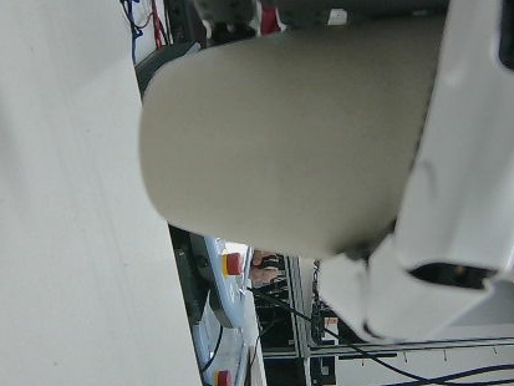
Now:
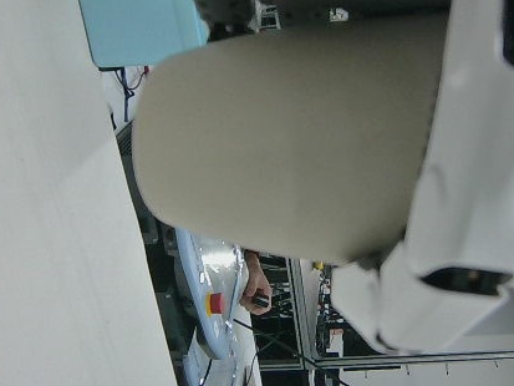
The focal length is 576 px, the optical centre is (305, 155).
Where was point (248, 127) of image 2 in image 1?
moved
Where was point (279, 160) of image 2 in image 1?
moved
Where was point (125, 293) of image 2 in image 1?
[142, 236]
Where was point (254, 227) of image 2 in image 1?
moved
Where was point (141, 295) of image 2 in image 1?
[158, 243]
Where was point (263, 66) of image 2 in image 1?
moved
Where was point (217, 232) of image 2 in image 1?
moved
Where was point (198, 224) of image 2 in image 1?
moved
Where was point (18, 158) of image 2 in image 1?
[25, 47]
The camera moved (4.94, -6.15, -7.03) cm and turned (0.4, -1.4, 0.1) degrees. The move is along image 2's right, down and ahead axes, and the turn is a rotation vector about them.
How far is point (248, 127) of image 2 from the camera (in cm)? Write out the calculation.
Same point in image 1: it moved, so can't triangulate
Depth ≈ 11.9 cm
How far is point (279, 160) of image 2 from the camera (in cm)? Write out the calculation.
Same point in image 1: it moved, so can't triangulate
Depth ≈ 11.6 cm
